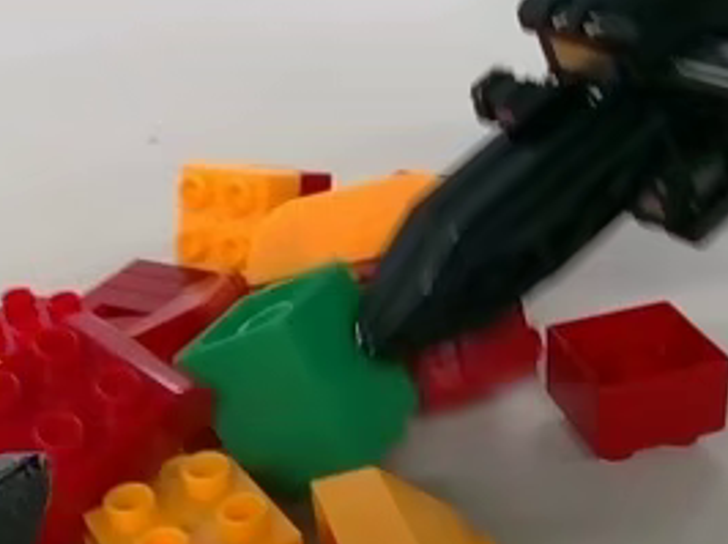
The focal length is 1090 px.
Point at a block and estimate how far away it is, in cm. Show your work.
Location: (296, 378)
Opposite edges: (219, 433), (363, 350)
Apparent span = √((363 - 219)² + (433 - 350)²) = 166 px
Physical span ≈ 3.5 cm
Distance from the camera = focal length × physical span / apparent span = 1090 × 3.5 / 166 = 23.0 cm
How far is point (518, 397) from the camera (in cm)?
27.3
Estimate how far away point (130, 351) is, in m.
0.214
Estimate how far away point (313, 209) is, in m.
0.260
